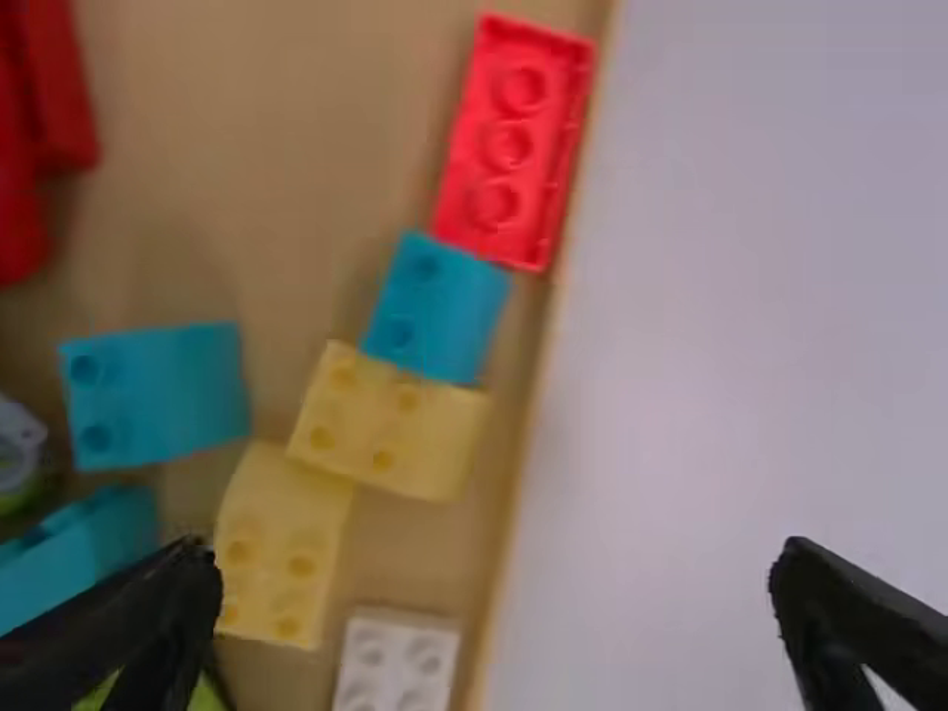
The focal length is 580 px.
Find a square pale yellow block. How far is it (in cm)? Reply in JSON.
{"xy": [387, 428], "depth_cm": 15.3}
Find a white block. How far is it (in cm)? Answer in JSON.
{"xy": [400, 655], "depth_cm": 16.5}
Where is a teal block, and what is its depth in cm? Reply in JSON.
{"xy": [442, 299], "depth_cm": 14.4}
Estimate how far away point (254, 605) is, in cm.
15.3
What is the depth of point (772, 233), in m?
0.177
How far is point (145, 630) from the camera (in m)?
0.077
